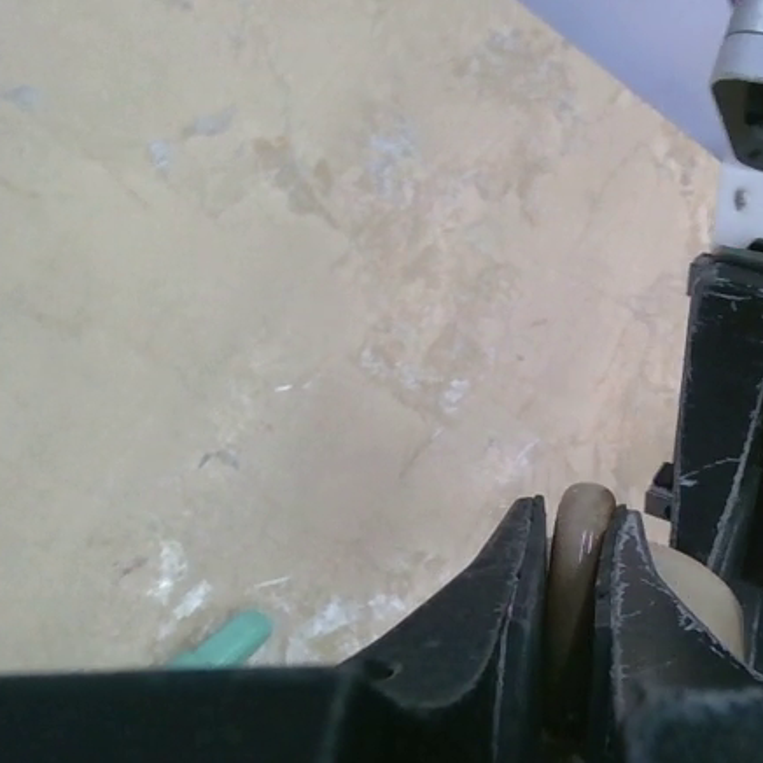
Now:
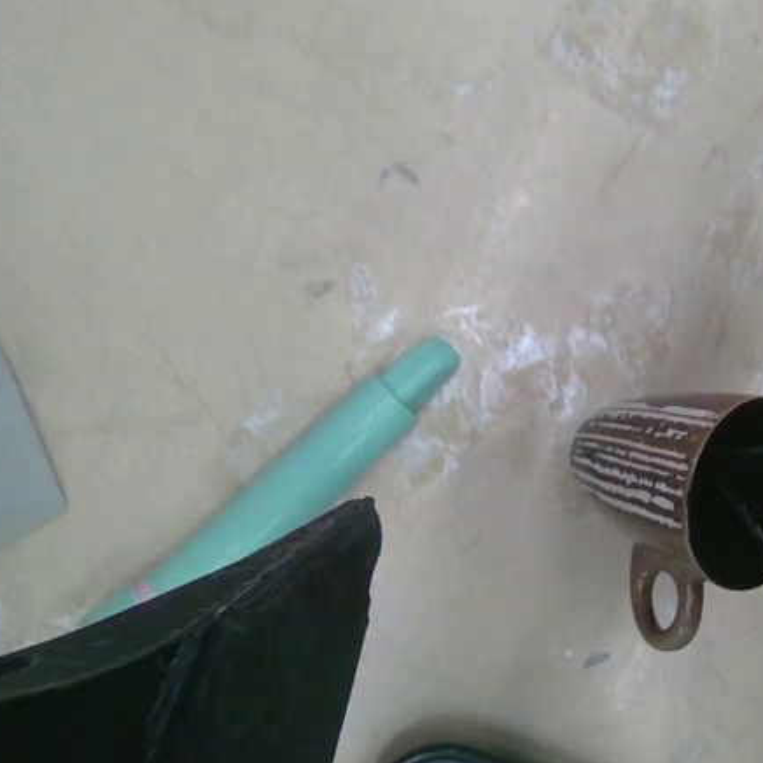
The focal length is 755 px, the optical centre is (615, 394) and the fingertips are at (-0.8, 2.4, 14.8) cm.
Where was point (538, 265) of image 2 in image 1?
[345, 537]
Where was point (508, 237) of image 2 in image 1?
[319, 512]
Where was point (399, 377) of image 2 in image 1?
[215, 651]
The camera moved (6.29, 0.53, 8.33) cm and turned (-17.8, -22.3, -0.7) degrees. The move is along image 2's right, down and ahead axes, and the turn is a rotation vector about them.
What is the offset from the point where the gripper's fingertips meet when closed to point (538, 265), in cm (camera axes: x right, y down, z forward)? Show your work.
In image 1: (345, 537)
Lens distortion: small
Corrected for the turn = (345, 537) rotated by (17.8, 22.3, 0.7) degrees = (653, 295)
Parallax in x = 653 - 538 = 115 px
Pixels from centre = 653 - 615 = 38 px
Depth = (focal length × move right - pixels from centre × move ahead) / parallax = (755 × 6.29 - 38 × 8.33) / 115 = (4748.95 - 316.54) / 115 = 4432.41 / 115 = 38.5 cm
Right of the camera = (x - centre x) × depth / focal length = (538 - 615) × 38.5 / 755 = -3.9 cm
Down from the camera = (y - centre y) × depth / focal length = (265 - 394) × 38.5 / 755 = -6.6 cm
From the fingertips = (right, down, depth) - fingertips = (-3.9, -6.6, 38.5) - (-0.8, 2.4, 14.8) = (-3.1, -9.0, 23.7) cm
Between the fingers? no
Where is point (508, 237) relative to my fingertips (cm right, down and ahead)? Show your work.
In image 1: (319, 512)
Lens distortion: small
Corrected for the turn = (319, 512) rotated by (17.8, 22.3, 0.7) degrees = (629, 271)
Parallax in x = 629 - 508 = 121 px
Pixels from centre = 629 - 615 = 14 px
Depth = (focal length × move right - pixels from centre × move ahead) / parallax = (755 × 6.29 - 14 × 8.33) / 121 = (4748.95 - 116.62) / 121 = 4632.33 / 121 = 38.3 cm
Right of the camera = (x - centre x) × depth / focal length = (508 - 615) × 38.3 / 755 = -5.4 cm
Down from the camera = (y - centre y) × depth / focal length = (237 - 394) × 38.3 / 755 = -8.0 cm
From the fingertips = (right, down, depth) - fingertips = (-5.4, -8.0, 38.3) - (-0.8, 2.4, 14.8) = (-4.6, -10.4, 23.5) cm
Between the fingers? no
